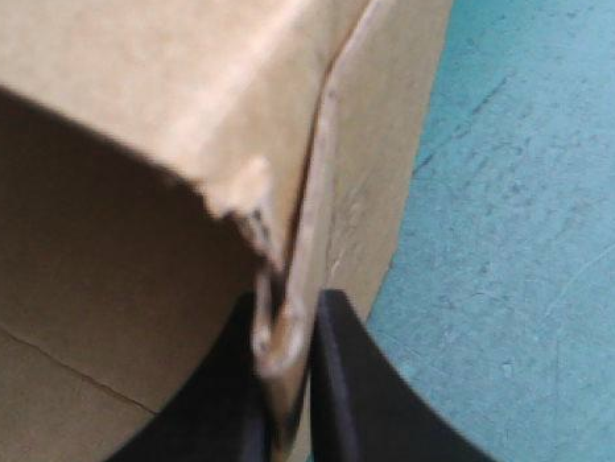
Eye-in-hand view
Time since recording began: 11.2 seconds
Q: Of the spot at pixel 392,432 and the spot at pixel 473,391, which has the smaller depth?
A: The spot at pixel 392,432.
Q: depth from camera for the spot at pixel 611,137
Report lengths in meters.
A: 0.287m.
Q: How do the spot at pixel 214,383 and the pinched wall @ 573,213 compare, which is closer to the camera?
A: The spot at pixel 214,383.
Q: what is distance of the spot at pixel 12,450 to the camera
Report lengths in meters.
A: 0.229m.
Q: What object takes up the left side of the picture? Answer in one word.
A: Box
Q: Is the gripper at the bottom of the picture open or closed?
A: The gripper looks closed on the edge between its fingers.
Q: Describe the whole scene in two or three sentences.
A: A brown cardboard box fills the left and top of the view, with a worn, torn-looking edge near the middle. Dark, blurry gripper fingers at the bottom sit on either side of the cardboard edge. A scuffed teal surface is visible on the right.
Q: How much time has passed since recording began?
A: 11.2 seconds have passed since recording began.
